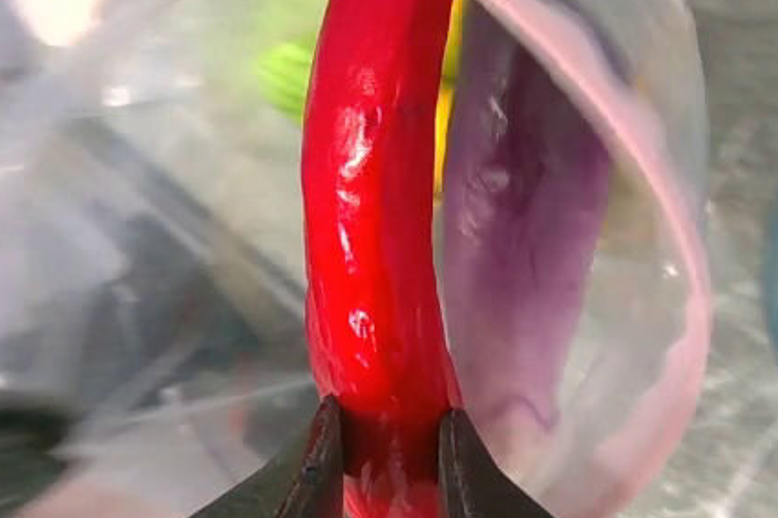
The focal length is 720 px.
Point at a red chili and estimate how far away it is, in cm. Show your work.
Location: (369, 128)
Opposite edges: (305, 242), (429, 240)
Span in pixels = √((429 − 305)² + (242 − 240)²) = 124 px
Physical span ≈ 2.2 cm
Distance from the camera = focal length × physical span ÷ span in pixels = 720 × 2.2 ÷ 124 = 12.8 cm
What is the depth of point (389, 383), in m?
0.132
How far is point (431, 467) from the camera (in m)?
0.140
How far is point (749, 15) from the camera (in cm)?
26.1
